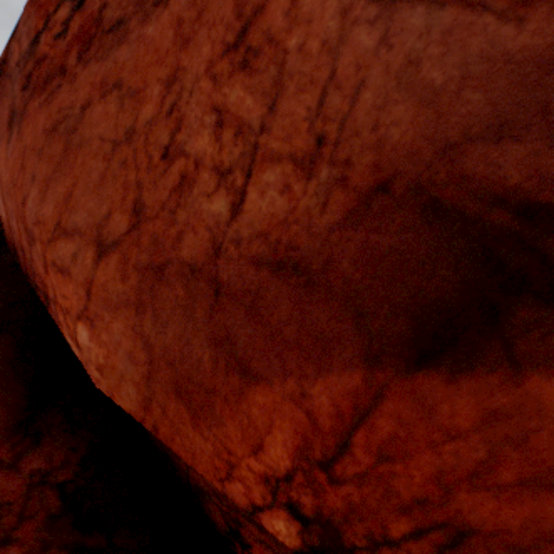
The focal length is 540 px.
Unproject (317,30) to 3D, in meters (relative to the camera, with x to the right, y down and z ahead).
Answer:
(0.29, -1.94, 4.30)

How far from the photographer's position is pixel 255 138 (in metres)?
4.64

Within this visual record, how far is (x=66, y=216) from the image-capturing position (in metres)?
5.78

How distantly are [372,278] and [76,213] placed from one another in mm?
3440

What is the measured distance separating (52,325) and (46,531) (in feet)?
9.52

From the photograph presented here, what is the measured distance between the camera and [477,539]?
164 inches

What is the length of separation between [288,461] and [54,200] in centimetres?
381

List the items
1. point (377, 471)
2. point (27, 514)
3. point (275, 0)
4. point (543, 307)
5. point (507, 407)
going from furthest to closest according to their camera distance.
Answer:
point (27, 514)
point (275, 0)
point (377, 471)
point (507, 407)
point (543, 307)

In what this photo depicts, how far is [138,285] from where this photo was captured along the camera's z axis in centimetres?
537

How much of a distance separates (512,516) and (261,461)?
6.42ft

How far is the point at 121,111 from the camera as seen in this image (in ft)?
18.2

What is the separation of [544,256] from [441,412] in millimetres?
1228

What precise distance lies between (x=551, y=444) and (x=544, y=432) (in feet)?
0.32

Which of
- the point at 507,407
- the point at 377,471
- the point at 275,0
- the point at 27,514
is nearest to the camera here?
the point at 507,407

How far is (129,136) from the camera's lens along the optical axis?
5.50 m

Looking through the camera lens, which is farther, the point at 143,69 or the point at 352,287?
the point at 143,69

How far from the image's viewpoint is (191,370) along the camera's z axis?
5067 mm

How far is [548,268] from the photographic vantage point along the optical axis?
11.2 ft

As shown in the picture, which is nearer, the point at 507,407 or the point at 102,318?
the point at 507,407

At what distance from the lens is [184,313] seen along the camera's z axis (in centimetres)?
506

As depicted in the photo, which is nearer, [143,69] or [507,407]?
[507,407]

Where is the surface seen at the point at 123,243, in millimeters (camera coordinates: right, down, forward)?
(-1632, -353, 5466)

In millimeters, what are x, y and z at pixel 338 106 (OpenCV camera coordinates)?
(443, -1286, 4112)
